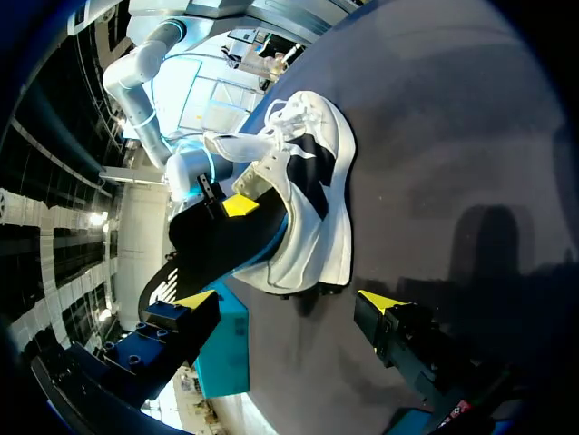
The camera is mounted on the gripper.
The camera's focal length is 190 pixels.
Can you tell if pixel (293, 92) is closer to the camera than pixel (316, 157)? No
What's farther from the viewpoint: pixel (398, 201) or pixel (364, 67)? Pixel (364, 67)
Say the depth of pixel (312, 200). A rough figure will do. 0.19 metres
